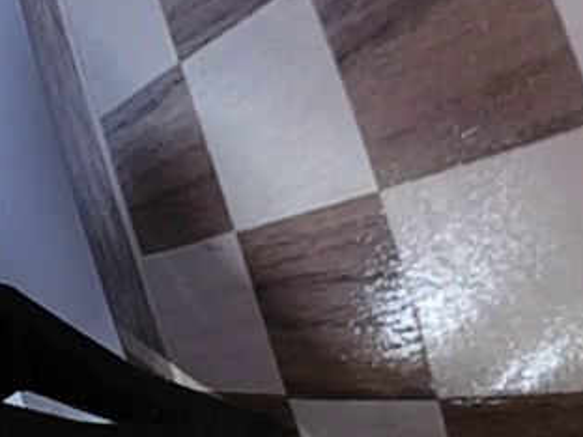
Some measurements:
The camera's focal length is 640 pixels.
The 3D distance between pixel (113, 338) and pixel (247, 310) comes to 8.1 centimeters.
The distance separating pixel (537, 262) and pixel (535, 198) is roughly 0.7 centimeters.
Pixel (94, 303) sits 17.1 centimeters from the camera.
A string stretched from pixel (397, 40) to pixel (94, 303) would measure 12.6 centimeters.
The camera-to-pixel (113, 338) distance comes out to 17.3 centimeters.
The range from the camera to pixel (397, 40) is 7.4 centimeters.
